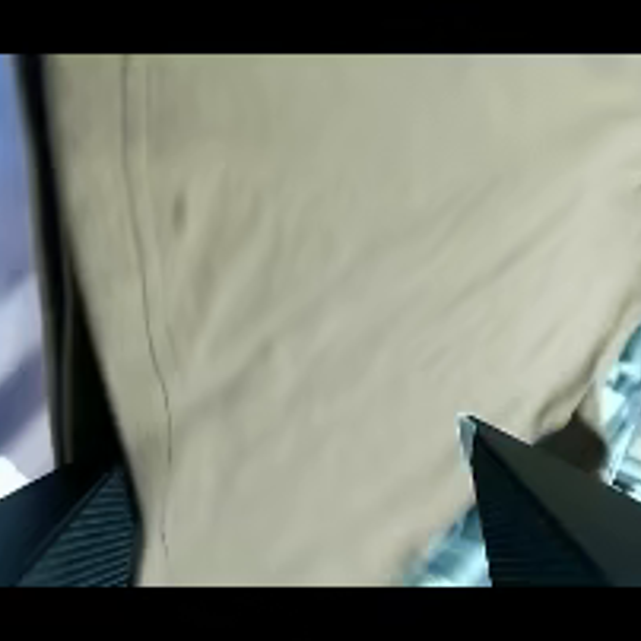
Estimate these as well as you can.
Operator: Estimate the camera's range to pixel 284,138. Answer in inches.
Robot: about 8.4 inches
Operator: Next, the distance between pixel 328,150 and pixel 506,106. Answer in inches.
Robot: about 4.7 inches
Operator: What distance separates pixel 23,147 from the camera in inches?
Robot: about 5.9 inches
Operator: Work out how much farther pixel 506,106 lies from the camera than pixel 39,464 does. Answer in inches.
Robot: about 5.2 inches
